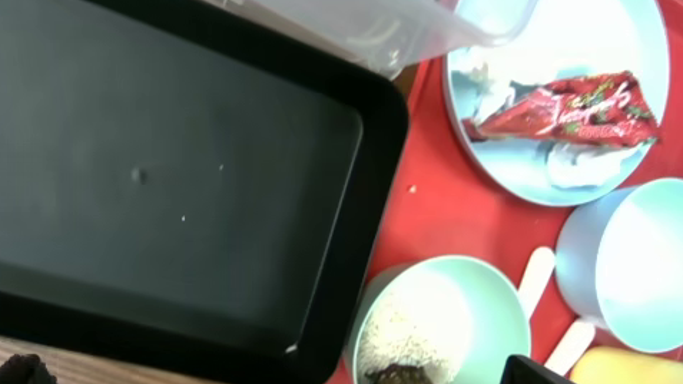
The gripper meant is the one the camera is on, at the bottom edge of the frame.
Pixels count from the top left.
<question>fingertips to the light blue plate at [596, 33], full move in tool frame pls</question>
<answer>right: 0.234 m, up: 0.043 m, forward: 0.290 m</answer>
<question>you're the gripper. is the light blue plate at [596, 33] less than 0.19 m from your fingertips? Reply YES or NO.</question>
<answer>NO</answer>
